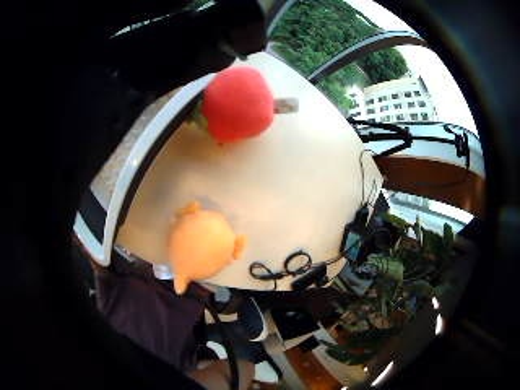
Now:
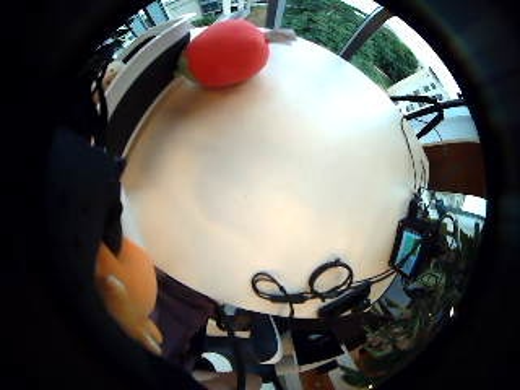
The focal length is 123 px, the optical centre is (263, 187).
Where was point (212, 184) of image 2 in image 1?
[223, 213]
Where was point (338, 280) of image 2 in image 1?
[302, 263]
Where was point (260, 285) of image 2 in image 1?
[254, 270]
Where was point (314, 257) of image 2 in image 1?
[286, 249]
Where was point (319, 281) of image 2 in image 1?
[290, 264]
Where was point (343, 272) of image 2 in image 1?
[305, 258]
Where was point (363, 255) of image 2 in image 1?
[317, 248]
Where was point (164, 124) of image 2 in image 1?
[175, 163]
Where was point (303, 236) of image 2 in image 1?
[279, 238]
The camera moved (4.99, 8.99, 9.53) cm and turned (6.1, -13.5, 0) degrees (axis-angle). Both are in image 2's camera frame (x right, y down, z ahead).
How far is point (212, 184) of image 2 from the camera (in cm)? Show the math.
Same point in image 1: (223, 213)
Lens distortion: small
Corrected for the turn = (223, 213) rotated by (-6.1, 13.5, 0) degrees = (253, 226)
Parallax in y = 226 − 184 = 42 px
Pixels from centre = 226 − 187 = 39 px
Depth = (focal length × move down − pixels from centre × move ahead) / parallax = (123 × 8.99 − 39 × 9.53) / 42 = (1105.77 − 371.67) / 42 = 734.1 / 42 = 17.5 cm
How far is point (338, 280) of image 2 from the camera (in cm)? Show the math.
Same point in image 1: (302, 263)
Lens distortion: too large to triangulate
Depth by eye ≈ 18.7 cm
